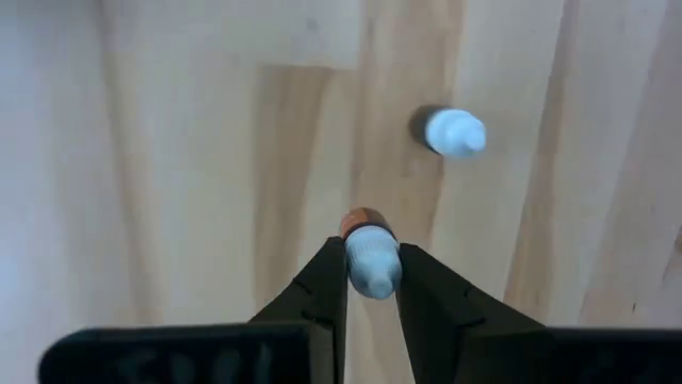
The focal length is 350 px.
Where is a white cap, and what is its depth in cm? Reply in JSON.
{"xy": [455, 131], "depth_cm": 11.2}
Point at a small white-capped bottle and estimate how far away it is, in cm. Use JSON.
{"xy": [373, 245], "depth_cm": 9.7}
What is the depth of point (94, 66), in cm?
13.4
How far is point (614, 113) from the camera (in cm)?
15.9
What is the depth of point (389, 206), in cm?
16.2
